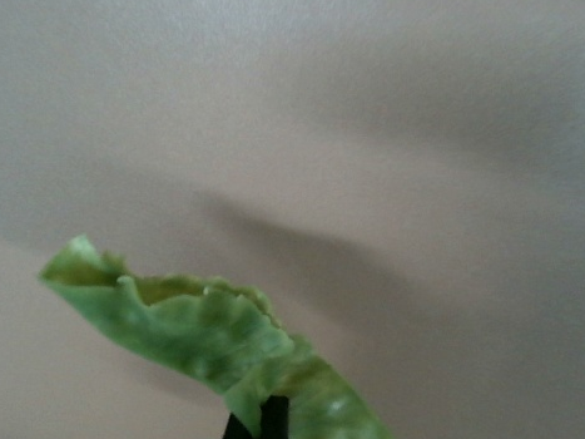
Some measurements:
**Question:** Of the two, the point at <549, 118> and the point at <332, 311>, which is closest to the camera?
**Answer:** the point at <549, 118>

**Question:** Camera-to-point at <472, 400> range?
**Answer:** roughly 235 millimetres

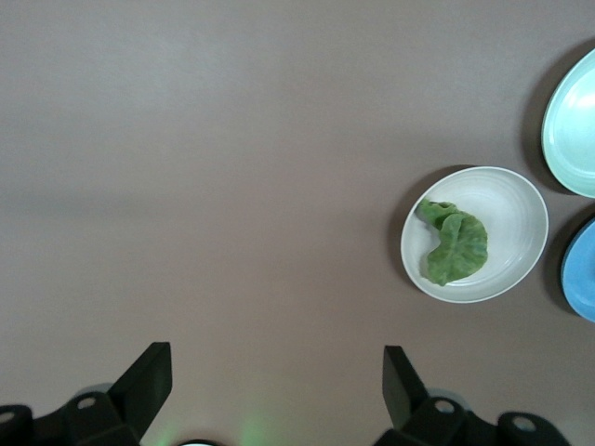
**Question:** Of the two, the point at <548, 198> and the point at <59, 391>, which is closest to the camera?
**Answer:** the point at <548, 198>

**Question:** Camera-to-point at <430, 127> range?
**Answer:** roughly 461 millimetres

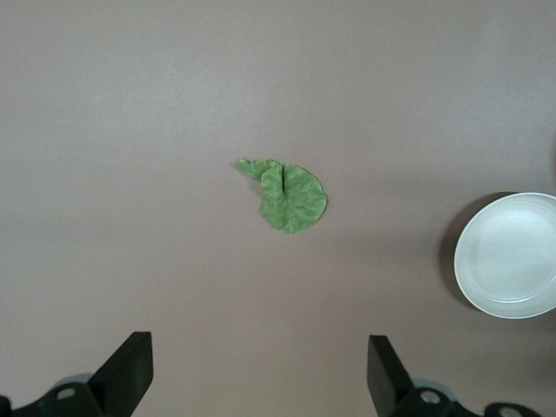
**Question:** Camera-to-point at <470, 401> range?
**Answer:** roughly 609 millimetres

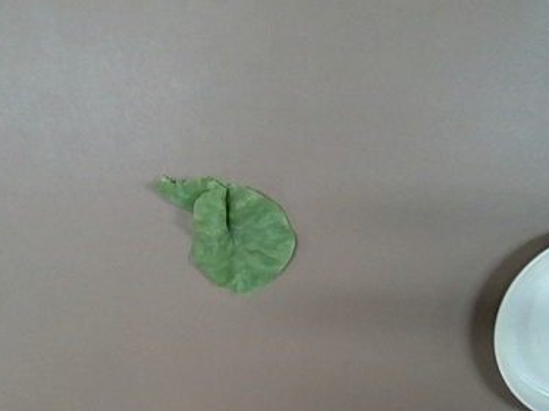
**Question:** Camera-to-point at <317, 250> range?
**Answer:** roughly 570 millimetres

